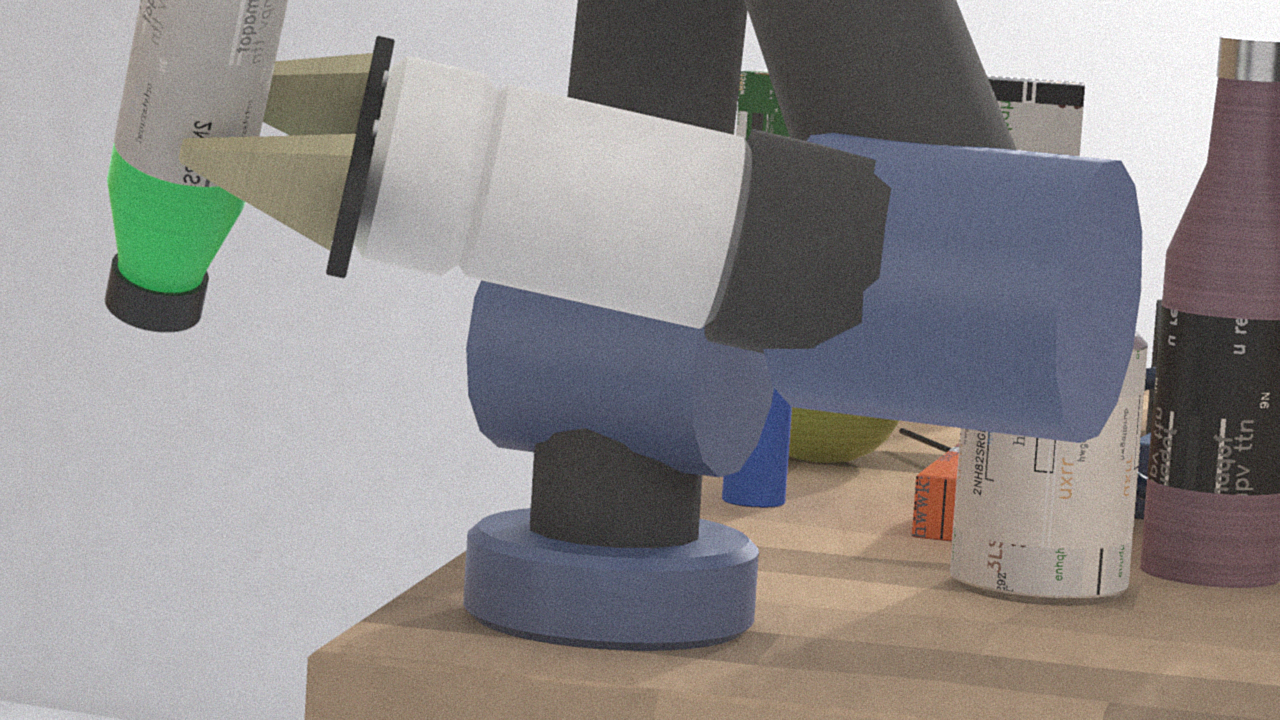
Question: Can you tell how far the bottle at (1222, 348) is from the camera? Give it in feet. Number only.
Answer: 5.2

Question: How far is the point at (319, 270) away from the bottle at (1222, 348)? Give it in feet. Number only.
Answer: 9.8

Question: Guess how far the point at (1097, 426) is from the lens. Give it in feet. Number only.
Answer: 3.7

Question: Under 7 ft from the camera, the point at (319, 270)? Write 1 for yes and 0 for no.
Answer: 0

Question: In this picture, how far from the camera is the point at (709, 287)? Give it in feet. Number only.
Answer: 3.6

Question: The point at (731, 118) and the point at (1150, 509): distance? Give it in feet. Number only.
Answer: 1.0

